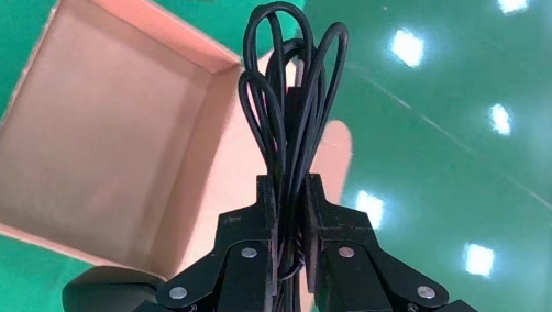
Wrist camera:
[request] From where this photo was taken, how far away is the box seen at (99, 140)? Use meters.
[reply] It's roughly 0.438 m from the lens.
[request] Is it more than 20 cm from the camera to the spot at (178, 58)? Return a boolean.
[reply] true
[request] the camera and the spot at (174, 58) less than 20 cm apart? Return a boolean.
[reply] false
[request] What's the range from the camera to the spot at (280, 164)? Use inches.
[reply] Approximately 5.6 in.
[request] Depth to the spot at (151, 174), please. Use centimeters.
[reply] It's 46.5 cm away.
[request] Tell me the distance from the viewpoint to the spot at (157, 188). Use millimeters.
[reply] Close to 467 mm.
